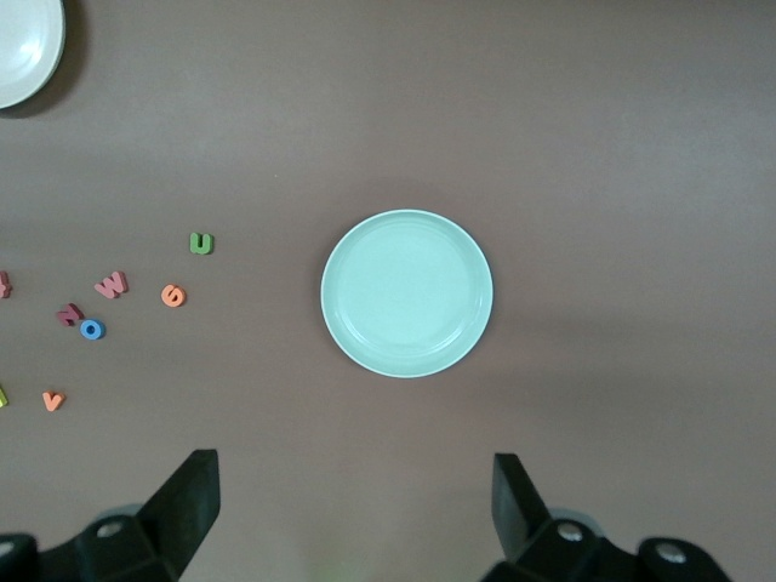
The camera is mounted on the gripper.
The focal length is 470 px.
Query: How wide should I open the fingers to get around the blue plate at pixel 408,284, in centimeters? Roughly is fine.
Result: Looks like 20 centimeters.
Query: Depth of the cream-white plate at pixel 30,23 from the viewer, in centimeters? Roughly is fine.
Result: Around 50 centimeters.
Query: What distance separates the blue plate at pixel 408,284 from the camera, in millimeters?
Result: That's 559 millimeters.
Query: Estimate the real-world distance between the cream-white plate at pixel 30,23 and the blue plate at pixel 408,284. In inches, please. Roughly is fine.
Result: Estimated: 20 inches.
